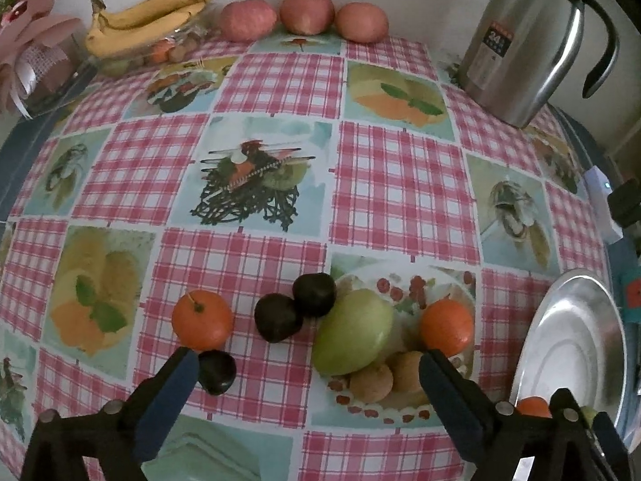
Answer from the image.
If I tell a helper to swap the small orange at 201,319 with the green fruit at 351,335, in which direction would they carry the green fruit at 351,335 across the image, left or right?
left
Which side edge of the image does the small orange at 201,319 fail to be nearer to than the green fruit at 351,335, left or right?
right
